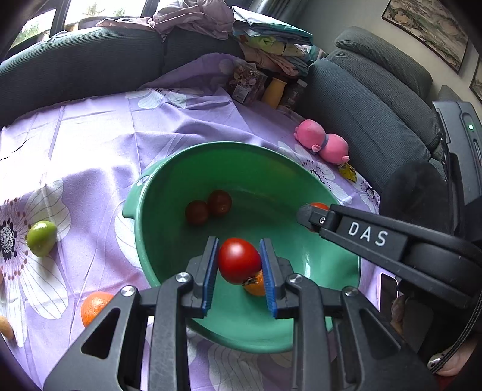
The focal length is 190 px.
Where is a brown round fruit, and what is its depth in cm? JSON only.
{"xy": [220, 201], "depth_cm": 20.9}
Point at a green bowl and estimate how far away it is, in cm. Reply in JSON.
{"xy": [267, 186], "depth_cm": 23.6}
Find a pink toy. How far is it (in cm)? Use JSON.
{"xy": [332, 147], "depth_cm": 46.9}
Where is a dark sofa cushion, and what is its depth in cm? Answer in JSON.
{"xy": [335, 99], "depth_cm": 57.0}
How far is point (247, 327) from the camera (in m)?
0.141
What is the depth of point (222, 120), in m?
0.390
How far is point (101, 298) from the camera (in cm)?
9.4
